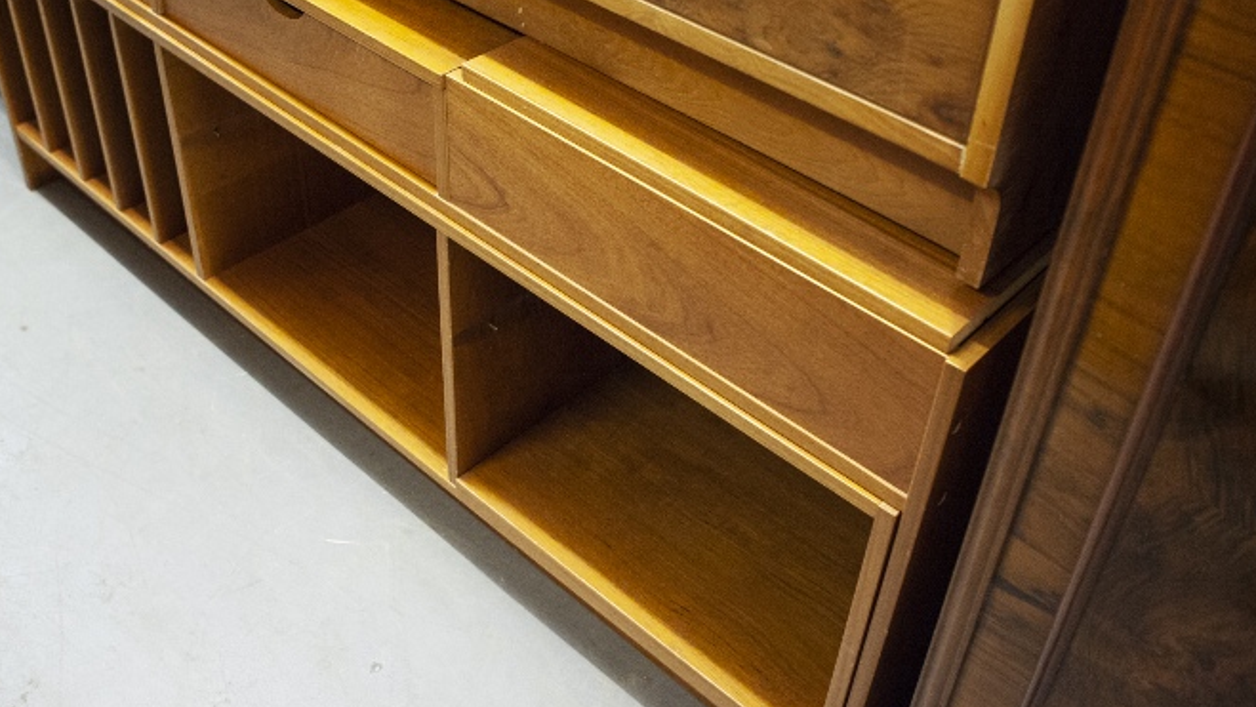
The true length of the open shelf compartment seen at (656, 511), not its pixel size, is 0.62m.
